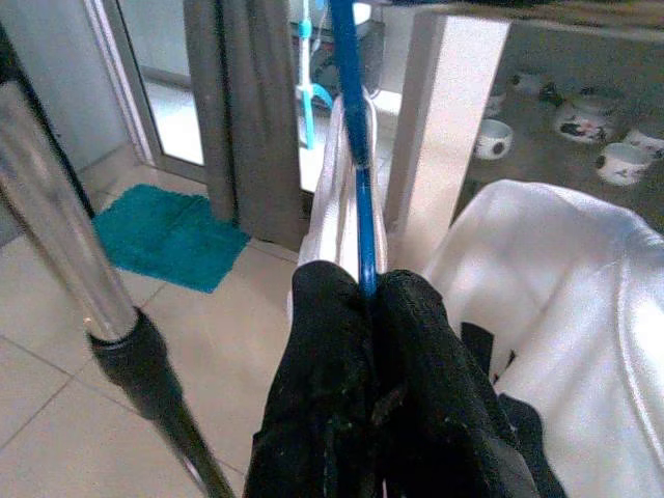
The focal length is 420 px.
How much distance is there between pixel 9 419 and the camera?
0.89 metres

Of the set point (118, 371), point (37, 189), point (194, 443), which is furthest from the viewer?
point (194, 443)

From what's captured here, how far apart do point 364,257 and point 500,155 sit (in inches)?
19.80

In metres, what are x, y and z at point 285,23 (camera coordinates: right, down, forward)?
(-0.087, -0.425, 0.797)

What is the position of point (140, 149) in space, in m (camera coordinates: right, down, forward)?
(-0.691, -0.339, 1.497)

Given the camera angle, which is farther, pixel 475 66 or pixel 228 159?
pixel 228 159

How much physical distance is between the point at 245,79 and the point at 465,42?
21.56 inches

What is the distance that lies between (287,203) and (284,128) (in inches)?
8.80

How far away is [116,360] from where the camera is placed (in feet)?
0.62

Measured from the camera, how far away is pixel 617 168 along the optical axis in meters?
0.53

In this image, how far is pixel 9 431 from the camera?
0.87 meters

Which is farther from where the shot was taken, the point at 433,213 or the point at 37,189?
the point at 433,213

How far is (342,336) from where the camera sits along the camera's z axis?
0.231 ft

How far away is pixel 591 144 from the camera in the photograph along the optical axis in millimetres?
568

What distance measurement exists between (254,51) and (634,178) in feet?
2.19

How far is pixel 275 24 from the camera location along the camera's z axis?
77.4 centimetres

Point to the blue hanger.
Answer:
[352,125]

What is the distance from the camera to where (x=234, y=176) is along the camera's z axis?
41.77 inches
